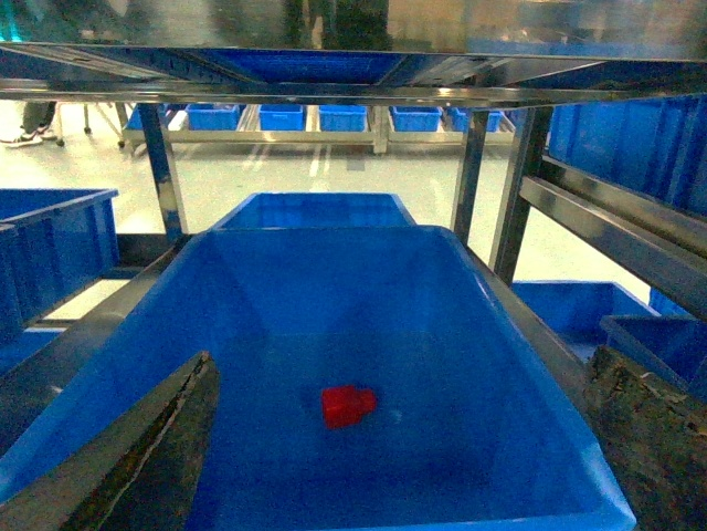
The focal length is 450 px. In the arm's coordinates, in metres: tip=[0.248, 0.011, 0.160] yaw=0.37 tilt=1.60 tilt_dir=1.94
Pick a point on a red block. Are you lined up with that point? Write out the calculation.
Red block: pixel (350, 406)
Going straight down, the gripper lands: below the picture
Error right in the picture: about -0.016 m
Error up in the picture: about 0.281 m
Picture right, in the arm's axes = (cos(yaw), sin(yaw)) = (cos(0.37), sin(0.37)) = (0.932, 0.362)
Picture up, in the arm's axes = (-sin(yaw), cos(yaw)) = (-0.362, 0.932)
Move = error right * picture right + error up * picture up = -0.016 * (0.932, 0.362) + 0.281 * (-0.362, 0.932) = (-0.117, 0.256) m
New position = tip + move = (0.248, 0.011) + (-0.117, 0.256) = (0.131, 0.267) m
Length of the move = sqrt((-0.117)^2 + 0.256^2) = 0.281 m
Lined up (within 0.02 m)? 0.281 >= 0.02, so no
